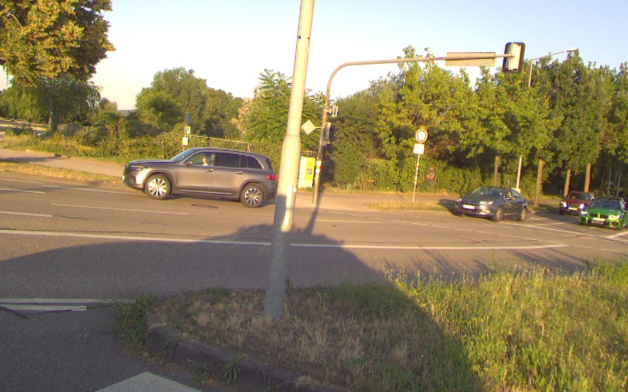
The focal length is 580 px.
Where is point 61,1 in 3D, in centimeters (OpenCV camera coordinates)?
(-862, -640, 1936)

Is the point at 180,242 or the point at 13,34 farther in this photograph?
the point at 13,34

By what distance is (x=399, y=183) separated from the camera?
34.9m

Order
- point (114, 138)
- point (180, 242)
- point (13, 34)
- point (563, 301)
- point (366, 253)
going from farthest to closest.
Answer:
point (114, 138)
point (13, 34)
point (366, 253)
point (180, 242)
point (563, 301)

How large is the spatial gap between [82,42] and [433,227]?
14381 mm

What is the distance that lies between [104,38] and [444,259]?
16.6m

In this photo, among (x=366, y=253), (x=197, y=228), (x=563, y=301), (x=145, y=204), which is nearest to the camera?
(x=563, y=301)

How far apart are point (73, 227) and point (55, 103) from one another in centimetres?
4147

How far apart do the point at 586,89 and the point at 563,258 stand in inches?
1187

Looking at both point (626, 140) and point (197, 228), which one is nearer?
point (197, 228)

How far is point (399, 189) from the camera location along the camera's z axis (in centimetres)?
3512

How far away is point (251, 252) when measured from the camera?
933cm

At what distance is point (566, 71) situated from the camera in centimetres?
3922

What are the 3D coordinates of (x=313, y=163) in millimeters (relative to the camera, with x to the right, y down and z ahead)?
(-25, -1513, 27634)

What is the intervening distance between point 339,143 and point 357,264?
23.9 m

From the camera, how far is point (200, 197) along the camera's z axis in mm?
17049

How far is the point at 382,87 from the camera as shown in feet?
117

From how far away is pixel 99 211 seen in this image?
1231 cm

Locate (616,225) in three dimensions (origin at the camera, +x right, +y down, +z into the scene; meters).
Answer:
(14.53, 1.34, 28.05)

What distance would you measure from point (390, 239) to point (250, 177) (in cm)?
555

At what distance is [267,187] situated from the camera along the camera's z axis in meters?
17.8

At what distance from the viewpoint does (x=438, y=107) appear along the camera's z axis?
108 feet
